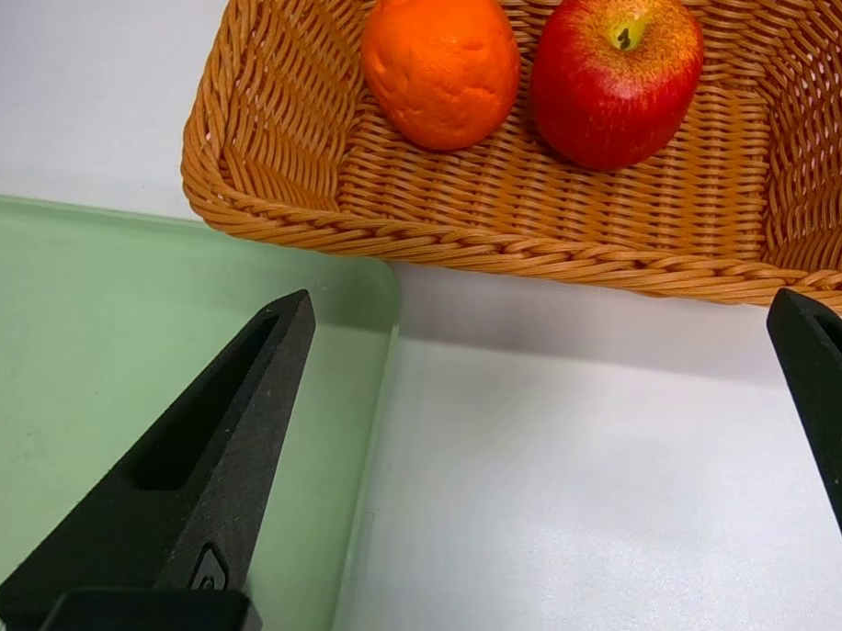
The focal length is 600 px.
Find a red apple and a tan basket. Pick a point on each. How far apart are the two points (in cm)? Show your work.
Red apple: pixel (619, 53), depth ≈ 25.3 cm
Tan basket: pixel (787, 198), depth ≈ 29.5 cm
Offset across the image ≈ 10.6 cm
Depth offset = 29.5 - 25.3 = 4.2 cm
Straight-line distance = √(offset across the image² + depth offset²) = √(10.6² + 4.2²) = 11.4 cm
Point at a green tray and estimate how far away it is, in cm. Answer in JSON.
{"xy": [72, 306], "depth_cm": 31.0}
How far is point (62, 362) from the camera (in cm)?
30.0
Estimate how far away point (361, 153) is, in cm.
31.4
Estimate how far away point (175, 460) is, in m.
0.086
